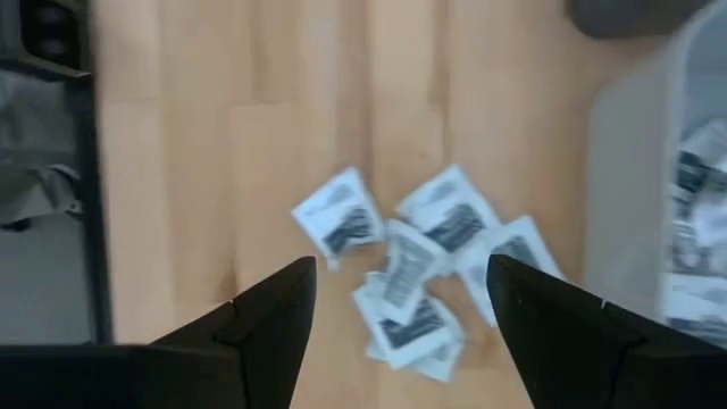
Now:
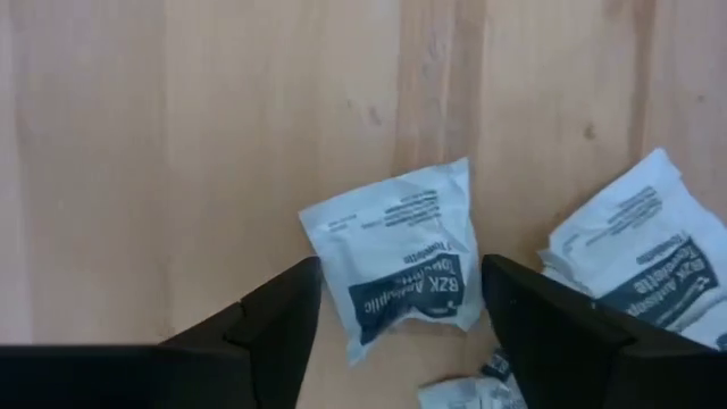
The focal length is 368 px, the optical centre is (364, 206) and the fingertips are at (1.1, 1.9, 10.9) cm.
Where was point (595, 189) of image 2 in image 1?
[424, 182]
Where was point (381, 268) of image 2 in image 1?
[332, 225]
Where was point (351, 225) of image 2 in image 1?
[315, 211]
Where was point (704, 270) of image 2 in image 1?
[476, 220]
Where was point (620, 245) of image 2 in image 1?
[435, 208]
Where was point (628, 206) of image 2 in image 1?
[438, 189]
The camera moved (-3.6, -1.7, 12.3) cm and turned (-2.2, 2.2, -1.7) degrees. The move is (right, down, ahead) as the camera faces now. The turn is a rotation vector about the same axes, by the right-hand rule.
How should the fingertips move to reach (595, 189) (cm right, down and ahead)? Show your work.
Same point in image 1: (424, 182)
Lens distortion: small
With the camera's turn undone = (424, 182) rotated by (2.2, -2.2, 1.7) degrees = (411, 170)
Shift in x = 411 - 595 = -184 px
Pixels from centre = 411 - 364 = 47 px
Depth = (focal length * move right - pixels from centre * move ahead) / shift = (368 * (-3.6) - 47 * 12.3) / (-184) = (-1324.8 - 578.1) / (-184) = -1902.9 / (-184) = 10.3 cm
Right of the camera = (x - centre x) * depth / focal length = (595 - 364) * 10.3 / 368 = 6.5 cm
Down from the camera = (y - centre y) * depth / focal length = (189 - 206) * 10.3 / 368 = -0.5 cm
From the fingertips = (right, down, depth) - fingertips = (6.5, -0.5, 10.3) - (1.1, 1.9, 10.9) = (5.4, -2.4, -0.6) cm
Between the fingers? no
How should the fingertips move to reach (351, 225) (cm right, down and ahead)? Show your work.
Same point in image 1: (315, 211)
Lens distortion: small
With the camera's turn undone = (315, 211) rotated by (2.2, -2.2, 1.7) degrees = (301, 195)
Shift in x = 301 - 351 = -50 px
Pixels from centre = 301 - 364 = -63 px
Depth = (focal length * move right - pixels from centre * move ahead) / shift = (368 * (-3.6) - (-63) * 12.3) / (-50) = (-1324.8 - (-774.9)) / (-50) = -549.9 / (-50) = 11.0 cm
Right of the camera = (x - centre x) * depth / focal length = (351 - 364) * 11.0 / 368 = -0.4 cm
Down from the camera = (y - centre y) * depth / focal length = (225 - 206) * 11.0 / 368 = 0.6 cm
From the fingertips = (right, down, depth) - fingertips = (-0.4, 0.6, 11.0) - (1.1, 1.9, 10.9) = (-1.5, -1.3, 0.1) cm
Between the fingers? maybe
